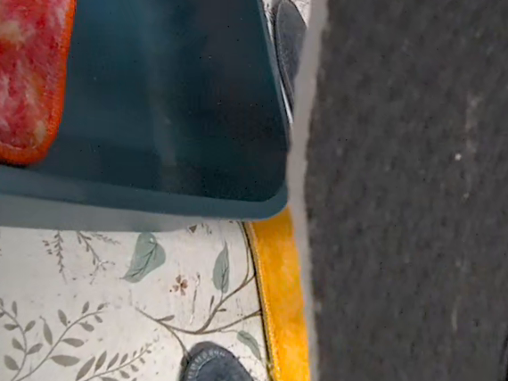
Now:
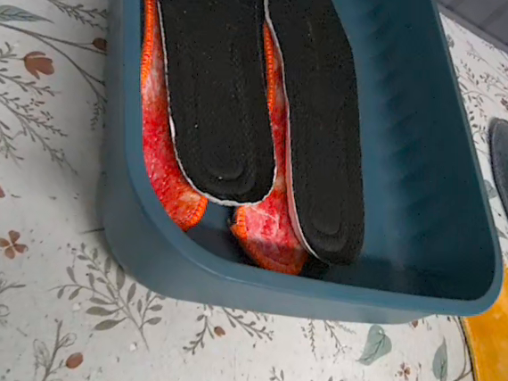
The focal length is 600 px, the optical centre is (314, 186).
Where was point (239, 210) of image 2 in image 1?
out of view
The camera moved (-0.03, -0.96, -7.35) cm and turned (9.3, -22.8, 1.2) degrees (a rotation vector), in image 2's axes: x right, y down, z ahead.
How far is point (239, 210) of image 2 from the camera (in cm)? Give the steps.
In image 1: out of view, so can't triangulate
Depth by eye: about 33.3 cm
